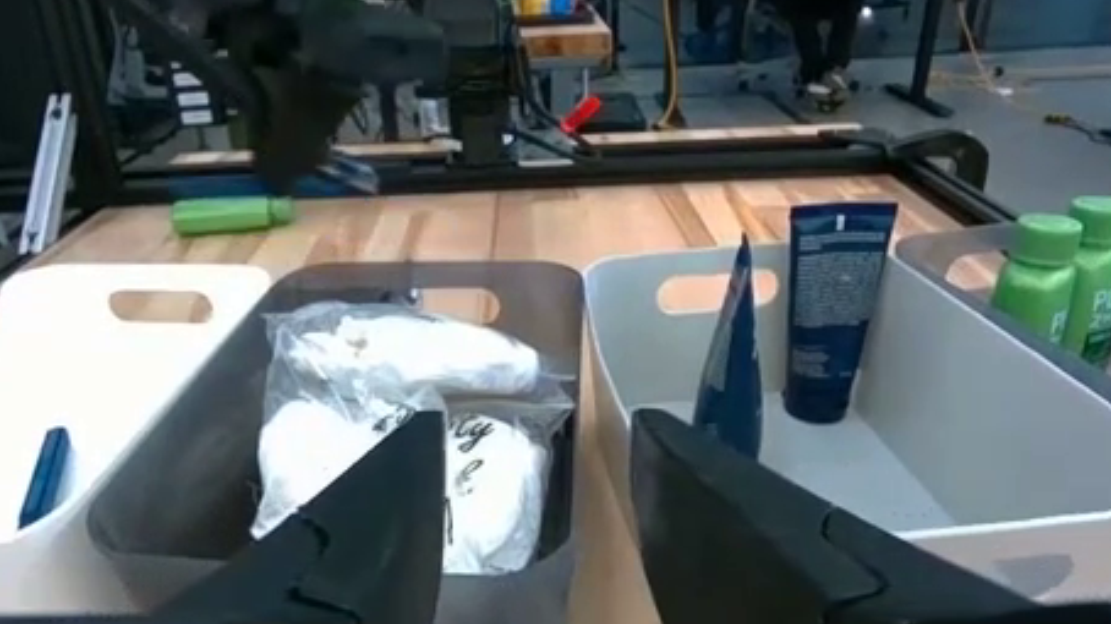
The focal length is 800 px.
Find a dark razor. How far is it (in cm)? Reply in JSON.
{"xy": [45, 475], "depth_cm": 35.4}
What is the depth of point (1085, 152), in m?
3.388
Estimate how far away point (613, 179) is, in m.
0.726
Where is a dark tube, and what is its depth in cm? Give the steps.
Position in the image: (838, 307)
Opposite edges: (829, 421), (844, 201)
Size in pixels = √((844 − 829)² + (421 − 201)²) = 221 px
Actual size ≈ 10.2 cm
Depth = focal length × actual size ÷ size in pixels = 800 × 10.2 ÷ 221 = 36.9 cm
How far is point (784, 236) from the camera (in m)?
0.589
